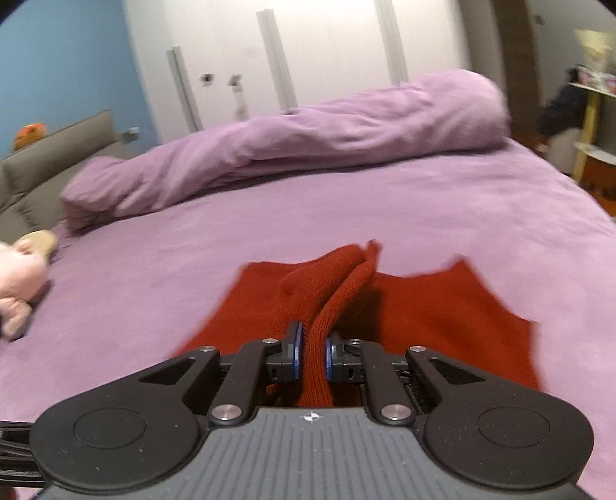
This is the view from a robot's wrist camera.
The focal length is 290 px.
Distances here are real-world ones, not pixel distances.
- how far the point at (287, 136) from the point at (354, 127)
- 6.5 inches
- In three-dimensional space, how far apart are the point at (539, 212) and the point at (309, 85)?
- 72.3 inches
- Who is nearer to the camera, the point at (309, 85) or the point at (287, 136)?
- the point at (287, 136)
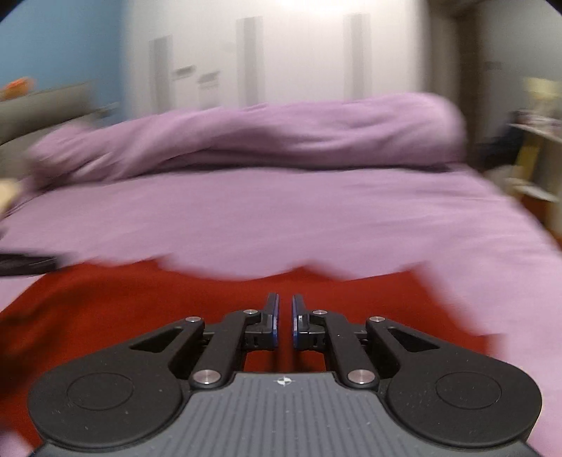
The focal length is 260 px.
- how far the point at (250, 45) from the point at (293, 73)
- 16.1 inches
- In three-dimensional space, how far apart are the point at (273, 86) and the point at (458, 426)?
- 81.5 inches
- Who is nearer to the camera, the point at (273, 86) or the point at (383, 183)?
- the point at (383, 183)
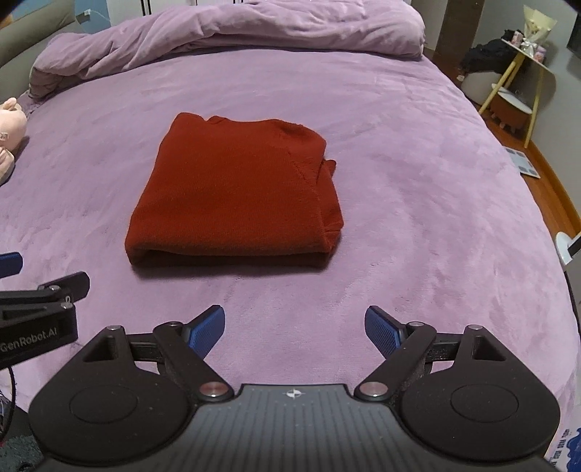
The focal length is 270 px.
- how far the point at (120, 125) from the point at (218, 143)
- 13.2 inches
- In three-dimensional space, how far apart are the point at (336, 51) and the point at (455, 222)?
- 27.5 inches
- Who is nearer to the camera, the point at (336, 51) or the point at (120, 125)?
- the point at (120, 125)
